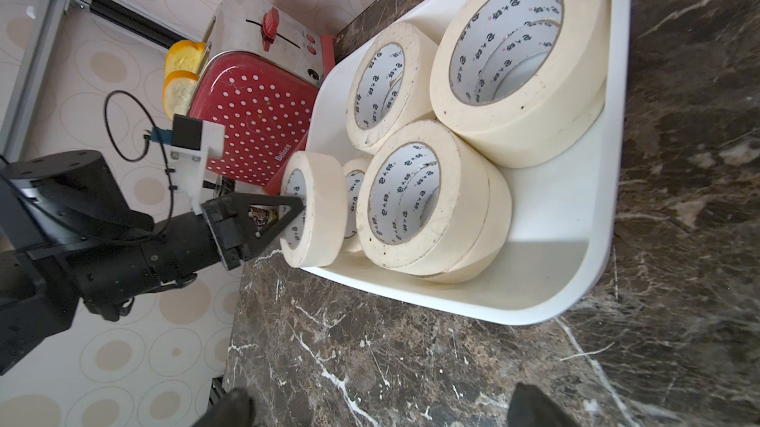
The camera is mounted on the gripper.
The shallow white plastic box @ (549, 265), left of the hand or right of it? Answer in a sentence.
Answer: To center on the shallow white plastic box @ (549, 265), the arm must translate right.
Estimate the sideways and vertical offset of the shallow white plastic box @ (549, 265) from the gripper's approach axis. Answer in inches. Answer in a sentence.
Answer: Aligning the claw with the shallow white plastic box @ (549, 265) in the tool frame takes 4.8 inches right and 1.4 inches down.
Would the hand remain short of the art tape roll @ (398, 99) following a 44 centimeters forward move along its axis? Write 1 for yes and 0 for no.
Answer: 0
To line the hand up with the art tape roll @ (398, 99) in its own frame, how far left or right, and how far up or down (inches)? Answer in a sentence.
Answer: Aligning the claw with the art tape roll @ (398, 99) in gripper coordinates takes 0.4 inches right and 2.5 inches up.
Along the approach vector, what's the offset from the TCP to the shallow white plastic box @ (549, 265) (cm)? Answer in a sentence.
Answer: The axial distance from the jaws to the shallow white plastic box @ (549, 265) is 13.0 centimeters.
